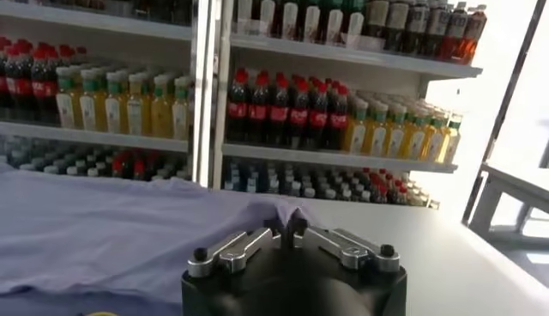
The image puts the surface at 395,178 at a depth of 119.8 centimeters.
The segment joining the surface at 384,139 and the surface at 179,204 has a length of 82.0 centimeters.
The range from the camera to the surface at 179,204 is 40.7 centimeters.
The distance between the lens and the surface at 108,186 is 42.4 centimeters.
